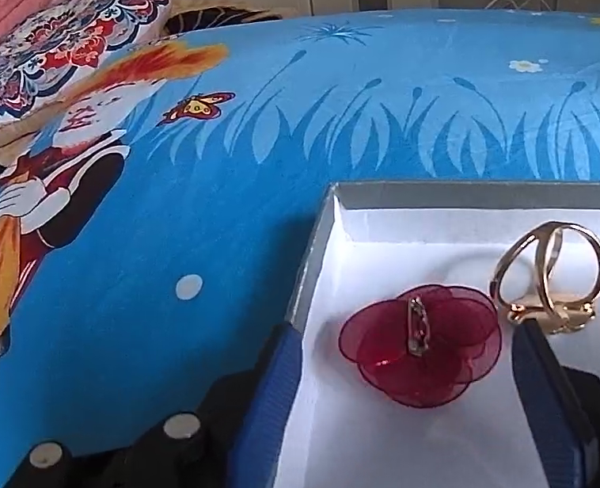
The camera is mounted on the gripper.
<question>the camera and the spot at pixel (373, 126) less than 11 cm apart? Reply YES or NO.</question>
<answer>NO</answer>
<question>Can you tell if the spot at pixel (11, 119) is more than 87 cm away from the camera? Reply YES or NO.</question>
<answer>NO</answer>
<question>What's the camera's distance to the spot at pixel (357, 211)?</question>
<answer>around 18.7 cm</answer>
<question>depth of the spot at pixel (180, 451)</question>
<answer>around 7.6 cm</answer>
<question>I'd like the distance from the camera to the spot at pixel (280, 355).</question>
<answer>around 10.7 cm</answer>
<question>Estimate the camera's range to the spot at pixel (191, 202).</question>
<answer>around 24.2 cm</answer>
